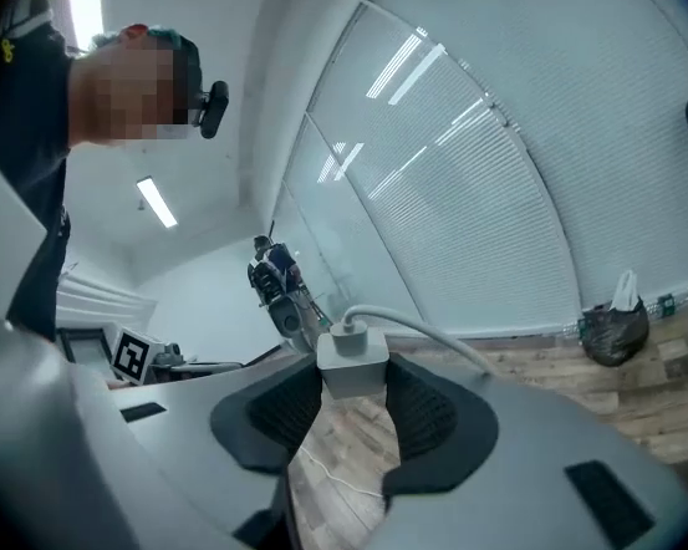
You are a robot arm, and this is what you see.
1. Need depth of the spot at pixel column 302, row 316 from the camera. A rough figure will do.
approximately 7 ft
2. Need depth of the spot at pixel column 217, row 135 from the camera. A rough figure will do.
approximately 7 ft
3. Need depth of the spot at pixel column 351, row 225 from the camera. A rough figure will do.
approximately 6 ft
4. Need depth of the spot at pixel column 234, row 339 from the camera. A rough figure will do.
approximately 12 ft
5. Need depth of the spot at pixel column 204, row 207 from the camera. A rough figure will do.
approximately 11 ft
6. Need depth of the spot at pixel column 418, row 232 from the camera. A rough figure will do.
approximately 4 ft
